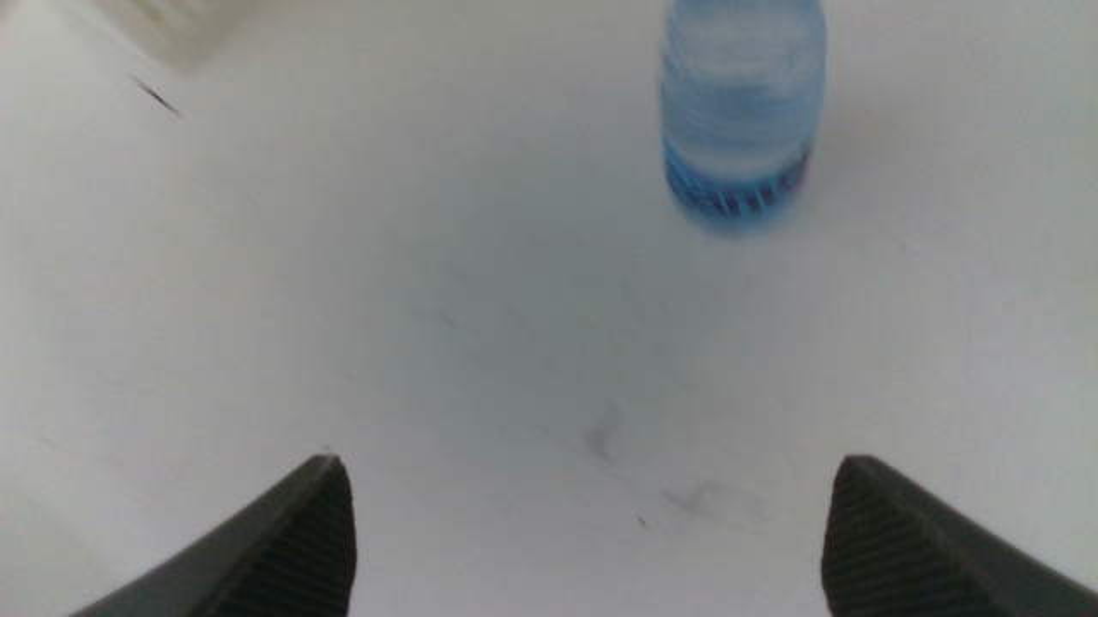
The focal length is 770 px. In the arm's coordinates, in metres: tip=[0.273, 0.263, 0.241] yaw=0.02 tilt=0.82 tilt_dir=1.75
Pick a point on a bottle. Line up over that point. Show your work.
Bottle: at (733, 170)
Going straight down, the gripper lands: below the picture
Gap right in the picture ≈ 0.042 m
Gap up in the picture ≈ 0.161 m
Picture right, in the arm's axes = (cos(yaw), sin(yaw)) = (cos(0.02), sin(0.02)) = (1.000, 0.020)
Picture up, in the arm's axes = (-sin(yaw), cos(yaw)) = (-0.020, 1.000)
Move = gap right × picture right + gap up × picture up = 0.042 × (1.000, 0.020) + 0.161 × (-0.020, 1.000) = (0.039, 0.162) m
New position = tip + move = (0.273, 0.263) + (0.039, 0.162) = (0.312, 0.425) m
Distance to move = √(0.039² + 0.162²) = 0.167 m
Lined up already (within 0.02 m)? 0.167 ≥ 0.02, so no
